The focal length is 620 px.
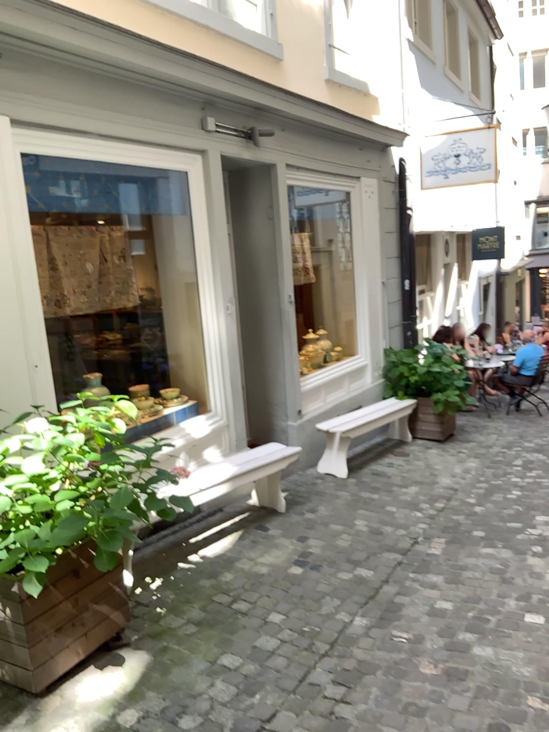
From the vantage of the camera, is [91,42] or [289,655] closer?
[289,655]

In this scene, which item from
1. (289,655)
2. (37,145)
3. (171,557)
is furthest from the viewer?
(171,557)

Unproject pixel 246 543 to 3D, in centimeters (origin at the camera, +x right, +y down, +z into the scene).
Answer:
(-19, 115, 394)

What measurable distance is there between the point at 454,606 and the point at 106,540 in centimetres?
187

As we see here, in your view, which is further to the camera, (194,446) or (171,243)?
(171,243)

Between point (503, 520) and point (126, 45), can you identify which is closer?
point (126, 45)

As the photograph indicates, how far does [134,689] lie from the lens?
245cm

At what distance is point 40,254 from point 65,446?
176 centimetres

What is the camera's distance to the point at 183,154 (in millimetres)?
4242

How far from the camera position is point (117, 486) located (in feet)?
8.14

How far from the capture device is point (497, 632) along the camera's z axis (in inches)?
112

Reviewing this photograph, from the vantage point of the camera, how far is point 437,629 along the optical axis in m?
2.90

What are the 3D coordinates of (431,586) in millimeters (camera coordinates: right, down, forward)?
(853, 1214, 3361)

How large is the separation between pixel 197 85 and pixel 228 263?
50.2 inches

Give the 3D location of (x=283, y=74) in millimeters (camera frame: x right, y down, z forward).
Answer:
(59, -2288, 4863)

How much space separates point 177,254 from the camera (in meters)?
4.63

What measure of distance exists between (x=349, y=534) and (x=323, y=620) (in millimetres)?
1160

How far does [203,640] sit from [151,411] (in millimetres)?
1847

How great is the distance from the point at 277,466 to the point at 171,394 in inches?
42.8

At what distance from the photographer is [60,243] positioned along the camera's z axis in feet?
12.9

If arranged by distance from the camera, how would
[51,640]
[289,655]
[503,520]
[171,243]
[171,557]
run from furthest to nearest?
[171,243], [503,520], [171,557], [289,655], [51,640]

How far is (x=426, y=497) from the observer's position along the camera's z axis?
4.86 meters

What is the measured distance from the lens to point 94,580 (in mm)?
2596
